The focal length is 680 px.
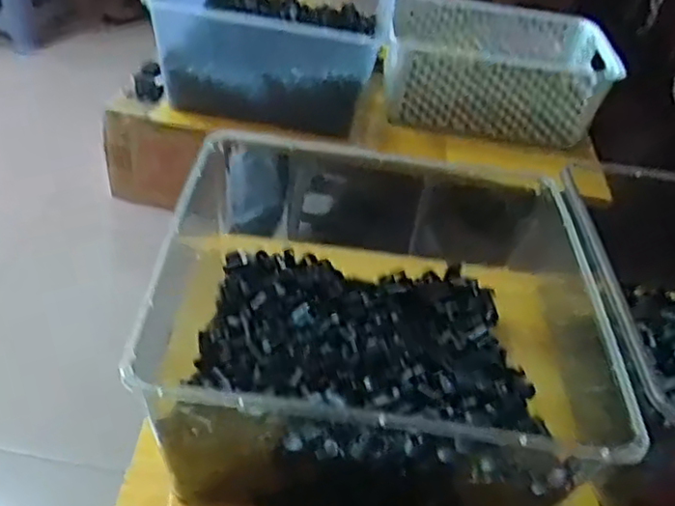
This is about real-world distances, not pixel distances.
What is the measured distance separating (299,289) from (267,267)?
0.163 ft

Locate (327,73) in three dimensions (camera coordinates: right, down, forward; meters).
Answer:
(-0.015, -0.222, 0.877)

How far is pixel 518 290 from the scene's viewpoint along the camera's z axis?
2.288 feet

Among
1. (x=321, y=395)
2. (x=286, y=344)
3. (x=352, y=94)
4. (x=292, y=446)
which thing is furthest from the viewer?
(x=352, y=94)

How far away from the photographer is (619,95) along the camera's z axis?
1.55 meters

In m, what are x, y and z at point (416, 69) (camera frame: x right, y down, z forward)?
(0.101, -0.238, 0.929)

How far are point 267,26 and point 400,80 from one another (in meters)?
0.19

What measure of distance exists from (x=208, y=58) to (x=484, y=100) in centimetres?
37.4

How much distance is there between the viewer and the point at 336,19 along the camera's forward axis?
105.6cm

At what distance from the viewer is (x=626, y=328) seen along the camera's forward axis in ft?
1.55

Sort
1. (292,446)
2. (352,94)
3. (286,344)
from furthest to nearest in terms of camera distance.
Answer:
(352,94) > (286,344) > (292,446)

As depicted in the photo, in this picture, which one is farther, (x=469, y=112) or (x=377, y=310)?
(x=469, y=112)

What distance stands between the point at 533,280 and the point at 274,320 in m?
0.29

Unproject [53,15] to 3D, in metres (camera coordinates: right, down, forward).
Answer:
(-1.044, -0.862, 2.492)

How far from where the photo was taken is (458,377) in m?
0.54

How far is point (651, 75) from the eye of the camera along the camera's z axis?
1.41 m

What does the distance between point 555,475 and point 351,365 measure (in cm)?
16.2

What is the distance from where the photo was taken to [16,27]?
2.27 meters

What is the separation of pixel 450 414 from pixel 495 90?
58.1cm

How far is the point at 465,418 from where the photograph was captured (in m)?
0.50

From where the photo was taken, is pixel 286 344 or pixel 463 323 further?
pixel 463 323

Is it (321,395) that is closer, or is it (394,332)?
(321,395)

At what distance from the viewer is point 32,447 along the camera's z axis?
1195mm
